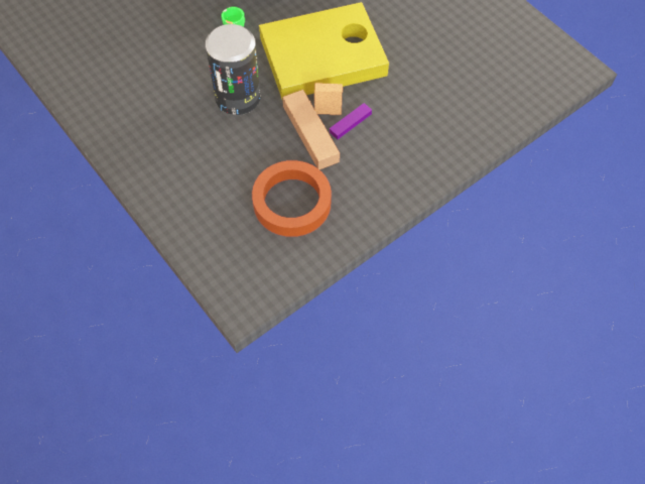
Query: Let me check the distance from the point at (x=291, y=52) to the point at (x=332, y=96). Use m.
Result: 0.11
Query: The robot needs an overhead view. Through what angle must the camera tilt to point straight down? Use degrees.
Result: 29
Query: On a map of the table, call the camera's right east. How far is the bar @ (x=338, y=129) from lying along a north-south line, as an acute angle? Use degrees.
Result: 47
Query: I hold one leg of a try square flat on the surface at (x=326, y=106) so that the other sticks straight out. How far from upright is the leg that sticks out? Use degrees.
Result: 90
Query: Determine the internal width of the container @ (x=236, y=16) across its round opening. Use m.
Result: 0.03
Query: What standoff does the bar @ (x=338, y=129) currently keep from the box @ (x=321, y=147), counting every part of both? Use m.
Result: 0.01
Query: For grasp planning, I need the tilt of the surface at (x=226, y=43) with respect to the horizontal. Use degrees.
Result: 0
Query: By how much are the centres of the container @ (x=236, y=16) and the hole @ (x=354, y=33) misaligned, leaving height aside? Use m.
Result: 0.19
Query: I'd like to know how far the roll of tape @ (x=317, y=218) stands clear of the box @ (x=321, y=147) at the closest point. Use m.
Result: 0.01
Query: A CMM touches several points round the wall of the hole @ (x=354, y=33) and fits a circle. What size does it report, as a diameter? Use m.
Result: 0.04
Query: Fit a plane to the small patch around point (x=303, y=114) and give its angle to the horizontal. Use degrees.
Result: 0
